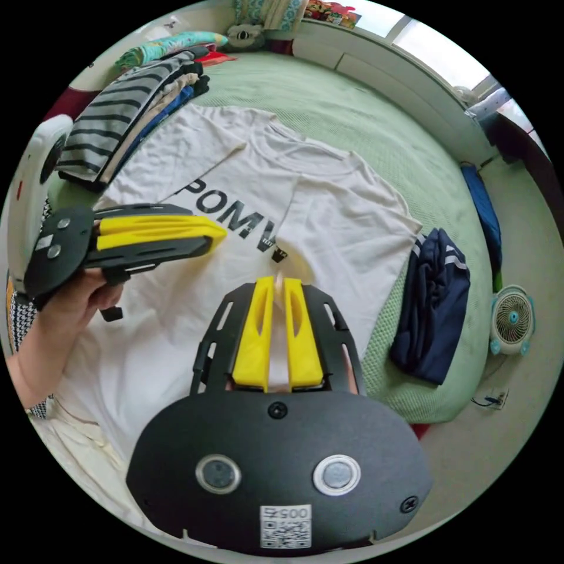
> Between the spot at (x=207, y=317) and the spot at (x=383, y=395), which is further from where the shot was taken?
spot at (x=383, y=395)
> The spot at (x=384, y=326) is how far from the camera? (Unit: cm) No need to be exact. Just the number.
20
> What is the depth value of the spot at (x=229, y=192)? (Unit: cm) No need to be exact. Just the number.
20
